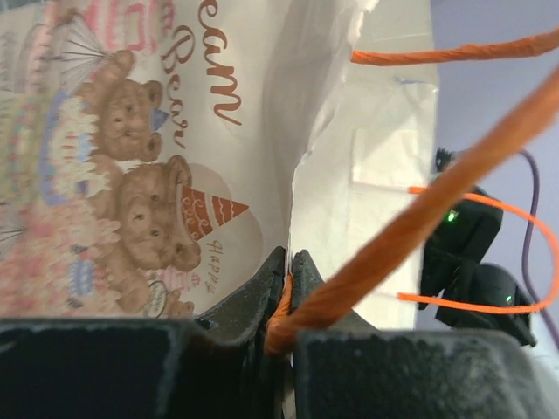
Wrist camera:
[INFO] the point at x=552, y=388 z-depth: 0.338 metres
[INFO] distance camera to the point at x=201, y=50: 0.193 metres
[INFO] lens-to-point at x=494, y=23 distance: 0.715 metres
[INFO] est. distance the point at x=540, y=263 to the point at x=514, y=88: 0.330 metres
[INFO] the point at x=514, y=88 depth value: 0.681 metres
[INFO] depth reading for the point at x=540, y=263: 0.627 metres
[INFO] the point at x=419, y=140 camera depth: 0.239 metres
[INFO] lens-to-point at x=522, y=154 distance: 0.657 metres
